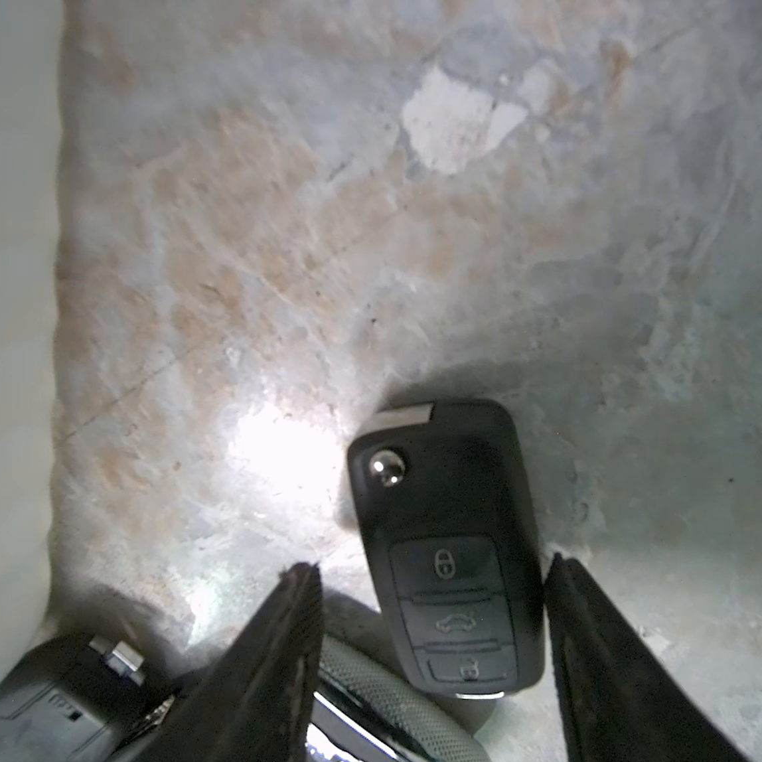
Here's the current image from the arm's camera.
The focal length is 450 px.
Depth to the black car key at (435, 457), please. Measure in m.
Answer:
0.085
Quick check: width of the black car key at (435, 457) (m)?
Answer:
0.034
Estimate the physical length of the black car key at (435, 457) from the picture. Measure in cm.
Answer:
6.3
